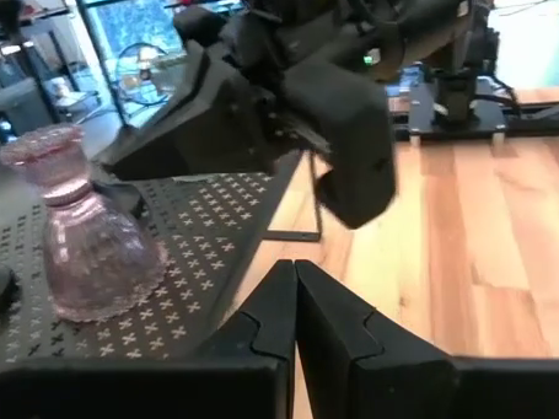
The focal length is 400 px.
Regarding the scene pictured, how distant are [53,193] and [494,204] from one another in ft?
1.47

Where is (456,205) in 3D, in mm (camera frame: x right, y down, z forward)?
(205, -4, 471)

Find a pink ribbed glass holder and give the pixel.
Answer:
(85, 238)

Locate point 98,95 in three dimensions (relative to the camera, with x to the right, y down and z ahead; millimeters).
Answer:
(-1982, -1254, 4256)

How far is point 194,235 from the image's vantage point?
0.851ft

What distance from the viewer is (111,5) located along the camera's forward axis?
4339 millimetres

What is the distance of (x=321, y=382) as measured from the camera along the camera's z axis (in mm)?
78

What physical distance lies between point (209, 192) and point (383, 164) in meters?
0.18

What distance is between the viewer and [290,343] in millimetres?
64

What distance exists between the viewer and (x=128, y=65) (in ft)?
11.95

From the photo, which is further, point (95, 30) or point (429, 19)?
point (95, 30)

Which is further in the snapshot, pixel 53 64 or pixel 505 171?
pixel 53 64

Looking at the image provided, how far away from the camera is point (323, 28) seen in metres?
0.19

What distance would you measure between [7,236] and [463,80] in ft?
1.87

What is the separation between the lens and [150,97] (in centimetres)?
374.4

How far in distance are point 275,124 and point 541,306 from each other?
0.29 metres

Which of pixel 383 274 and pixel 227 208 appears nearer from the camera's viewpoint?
pixel 227 208

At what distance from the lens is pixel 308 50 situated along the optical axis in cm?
19.3
